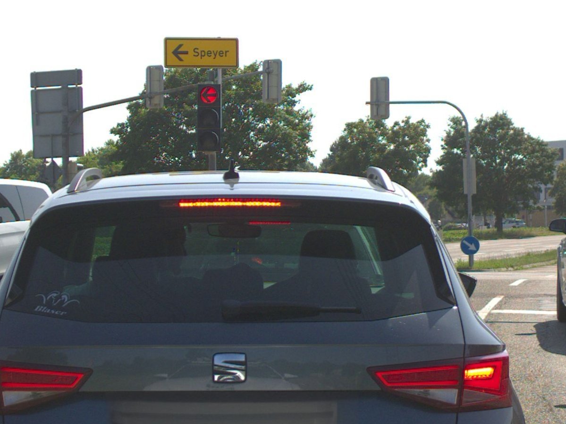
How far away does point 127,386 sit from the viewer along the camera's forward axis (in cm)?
433

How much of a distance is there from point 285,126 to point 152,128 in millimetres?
5651

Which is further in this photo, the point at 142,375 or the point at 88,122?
the point at 88,122

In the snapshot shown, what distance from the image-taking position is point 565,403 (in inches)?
470

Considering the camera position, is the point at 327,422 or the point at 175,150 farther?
the point at 175,150

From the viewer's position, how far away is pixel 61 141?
2091 inches

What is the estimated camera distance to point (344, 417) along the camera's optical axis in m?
4.31

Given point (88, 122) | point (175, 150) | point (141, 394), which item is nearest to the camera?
point (141, 394)

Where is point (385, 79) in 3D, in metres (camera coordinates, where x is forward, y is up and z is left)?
(51.84, 4.21, -3.29)

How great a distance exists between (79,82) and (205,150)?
15.8 meters

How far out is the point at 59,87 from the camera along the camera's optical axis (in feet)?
174

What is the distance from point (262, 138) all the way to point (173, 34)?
46.2 metres

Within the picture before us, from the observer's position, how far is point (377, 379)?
172 inches

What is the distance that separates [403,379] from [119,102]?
47.8 metres

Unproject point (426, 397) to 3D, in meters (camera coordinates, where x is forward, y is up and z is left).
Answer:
(4.41, -0.50, -0.39)

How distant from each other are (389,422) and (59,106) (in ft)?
163

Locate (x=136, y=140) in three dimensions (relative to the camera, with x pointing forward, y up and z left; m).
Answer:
(70.14, 3.10, 6.37)

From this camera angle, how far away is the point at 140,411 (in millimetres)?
4314

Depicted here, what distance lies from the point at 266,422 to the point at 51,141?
4969 centimetres

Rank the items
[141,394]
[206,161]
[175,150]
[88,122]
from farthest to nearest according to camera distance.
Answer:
1. [175,150]
2. [206,161]
3. [88,122]
4. [141,394]

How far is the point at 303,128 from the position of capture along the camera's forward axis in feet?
224

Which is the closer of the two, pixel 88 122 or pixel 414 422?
pixel 414 422

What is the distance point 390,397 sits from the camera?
4343 millimetres
